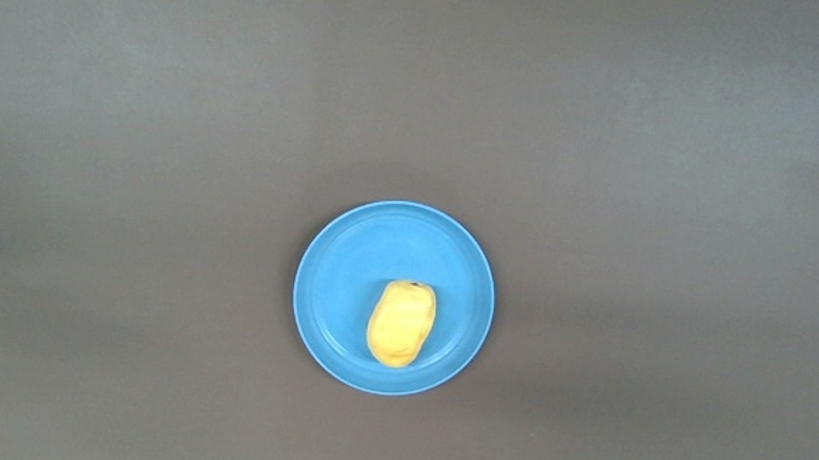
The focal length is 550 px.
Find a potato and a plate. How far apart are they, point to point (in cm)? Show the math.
Potato: pixel (402, 323), depth ≈ 51.8 cm
Plate: pixel (327, 288), depth ≈ 55.3 cm
Offset in the image plane ≈ 8.2 cm
Depth offset = 55.3 - 51.8 = 3.5 cm
Straight-line distance = √(offset in the image plane² + depth offset²) = √(8.2² + 3.5²) = 8.9 cm
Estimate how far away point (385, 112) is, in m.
0.513
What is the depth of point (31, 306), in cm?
56.9
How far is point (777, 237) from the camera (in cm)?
53.9
